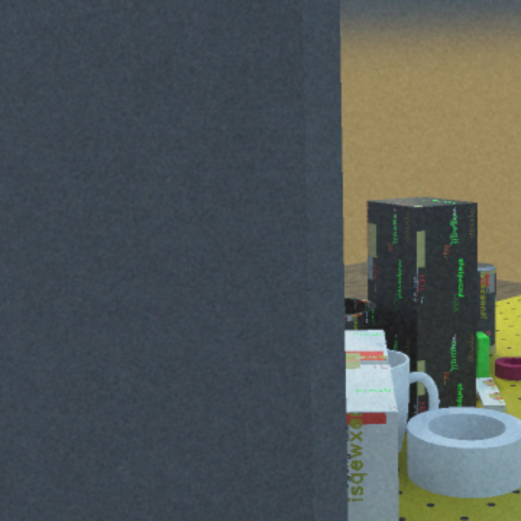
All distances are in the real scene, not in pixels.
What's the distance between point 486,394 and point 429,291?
Approximately 7.7 inches.
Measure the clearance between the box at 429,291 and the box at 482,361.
Approximately 3.9 inches.
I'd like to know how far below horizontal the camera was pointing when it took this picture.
Approximately 9 deg.
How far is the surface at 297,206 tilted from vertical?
Approximately 0 deg.
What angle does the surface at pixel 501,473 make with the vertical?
Approximately 0 deg.
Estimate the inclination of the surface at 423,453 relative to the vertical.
Approximately 0 deg.
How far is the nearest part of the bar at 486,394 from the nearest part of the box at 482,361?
Approximately 0.8 inches.
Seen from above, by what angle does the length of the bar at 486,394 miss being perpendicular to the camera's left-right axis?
Approximately 7 deg.
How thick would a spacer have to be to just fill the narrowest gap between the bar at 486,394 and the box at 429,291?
Approximately 0.8 inches.
